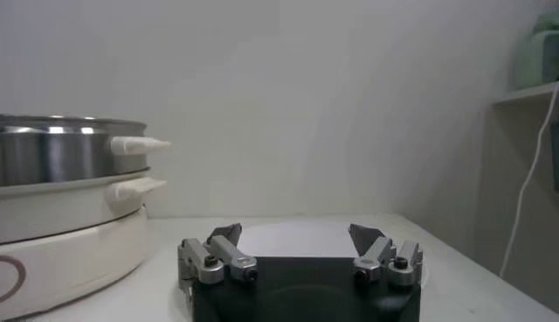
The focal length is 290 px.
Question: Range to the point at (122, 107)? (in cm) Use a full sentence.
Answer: From the viewpoint of this photo, the point at (122, 107) is 70.4 centimetres away.

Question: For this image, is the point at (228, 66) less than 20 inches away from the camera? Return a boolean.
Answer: false

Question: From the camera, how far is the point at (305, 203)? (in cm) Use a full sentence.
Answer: Seen from the camera, the point at (305, 203) lies at a depth of 73.7 centimetres.

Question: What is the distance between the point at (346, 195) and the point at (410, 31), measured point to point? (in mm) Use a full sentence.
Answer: distance from the point at (346, 195) to the point at (410, 31) is roughly 433 millimetres

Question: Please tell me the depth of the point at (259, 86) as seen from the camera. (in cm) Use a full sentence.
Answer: The distance from the camera to the point at (259, 86) is 70.1 centimetres.

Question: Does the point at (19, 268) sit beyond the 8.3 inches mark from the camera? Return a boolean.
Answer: true

